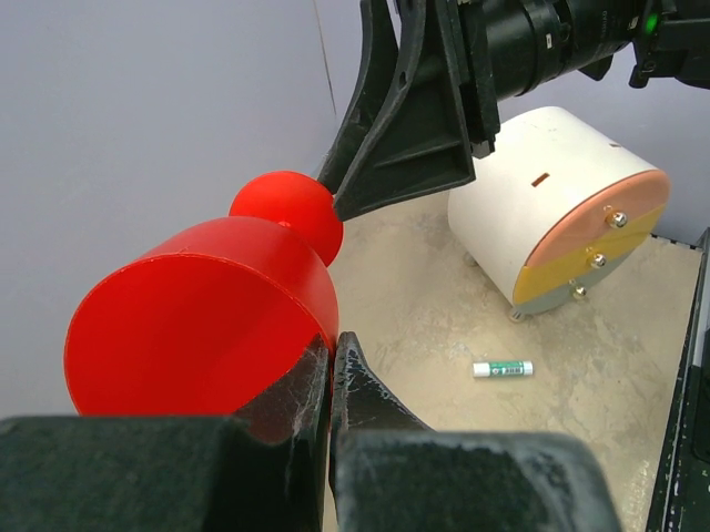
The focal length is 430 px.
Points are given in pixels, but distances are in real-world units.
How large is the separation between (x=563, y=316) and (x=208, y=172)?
0.61 meters

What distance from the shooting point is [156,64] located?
56.2 centimetres

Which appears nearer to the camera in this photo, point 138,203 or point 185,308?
point 185,308

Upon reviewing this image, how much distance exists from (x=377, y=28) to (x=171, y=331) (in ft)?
0.66

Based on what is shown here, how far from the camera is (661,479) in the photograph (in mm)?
523

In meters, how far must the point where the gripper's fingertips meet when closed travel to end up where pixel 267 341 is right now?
0.04

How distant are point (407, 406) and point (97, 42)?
600 millimetres

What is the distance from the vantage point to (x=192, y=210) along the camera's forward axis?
69.3cm

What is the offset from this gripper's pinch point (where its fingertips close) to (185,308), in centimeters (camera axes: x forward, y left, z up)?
(1.6, 5.8, 1.0)

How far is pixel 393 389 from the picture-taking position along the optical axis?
2.055ft

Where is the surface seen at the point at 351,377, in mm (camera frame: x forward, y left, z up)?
(102, 2, -25)

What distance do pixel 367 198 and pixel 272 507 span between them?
20.0cm

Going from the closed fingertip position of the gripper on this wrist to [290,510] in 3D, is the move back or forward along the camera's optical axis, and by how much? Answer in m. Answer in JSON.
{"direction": "back", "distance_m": 0.090}

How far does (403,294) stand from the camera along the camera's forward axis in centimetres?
72.2

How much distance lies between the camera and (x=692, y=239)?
0.75 metres

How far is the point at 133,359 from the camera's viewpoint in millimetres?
152

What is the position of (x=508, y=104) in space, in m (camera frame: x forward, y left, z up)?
(0.733, -0.253, 0.282)

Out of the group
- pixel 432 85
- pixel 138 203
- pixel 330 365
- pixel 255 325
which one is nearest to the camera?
pixel 330 365

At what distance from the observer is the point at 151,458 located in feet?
0.10

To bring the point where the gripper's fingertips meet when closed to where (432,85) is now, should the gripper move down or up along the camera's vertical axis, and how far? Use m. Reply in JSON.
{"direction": "up", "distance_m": 0.118}

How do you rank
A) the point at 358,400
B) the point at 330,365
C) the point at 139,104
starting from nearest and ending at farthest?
the point at 358,400 < the point at 330,365 < the point at 139,104

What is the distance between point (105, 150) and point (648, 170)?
25.78 inches

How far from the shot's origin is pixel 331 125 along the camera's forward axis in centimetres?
95.9

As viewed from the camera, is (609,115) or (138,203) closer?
(138,203)

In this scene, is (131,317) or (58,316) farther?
(58,316)

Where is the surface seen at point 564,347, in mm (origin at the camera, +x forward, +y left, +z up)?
(635, -301, -115)

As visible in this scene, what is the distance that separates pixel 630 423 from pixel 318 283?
58.9cm
